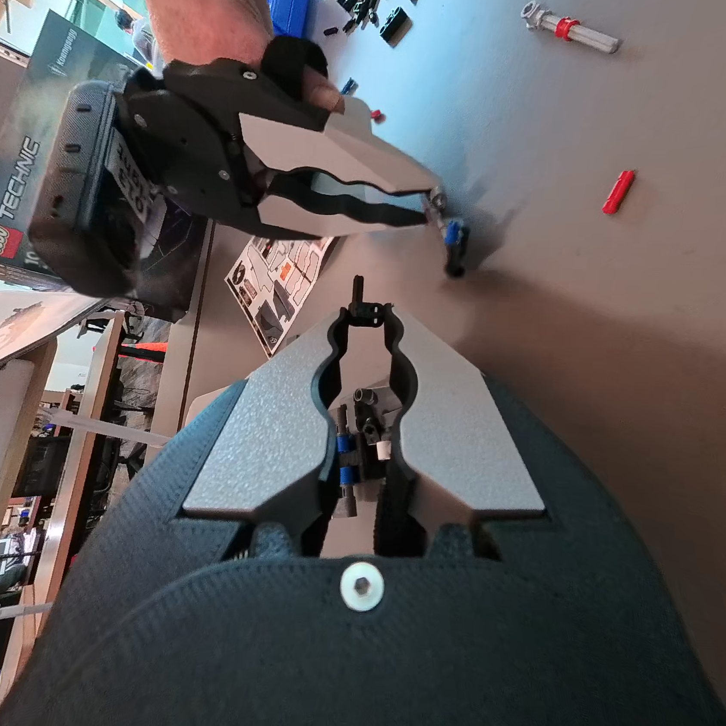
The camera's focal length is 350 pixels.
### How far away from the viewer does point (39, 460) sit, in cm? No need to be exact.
Looks like 277 centimeters.

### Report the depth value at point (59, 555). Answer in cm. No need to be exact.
Depth: 130 centimeters.

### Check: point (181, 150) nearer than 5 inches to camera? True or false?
False

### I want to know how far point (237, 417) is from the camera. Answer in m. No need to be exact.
Looks like 0.08 meters.

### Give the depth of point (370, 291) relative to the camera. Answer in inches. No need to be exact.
Its depth is about 9 inches.

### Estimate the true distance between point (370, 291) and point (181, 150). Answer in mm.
roughly 129 millimeters

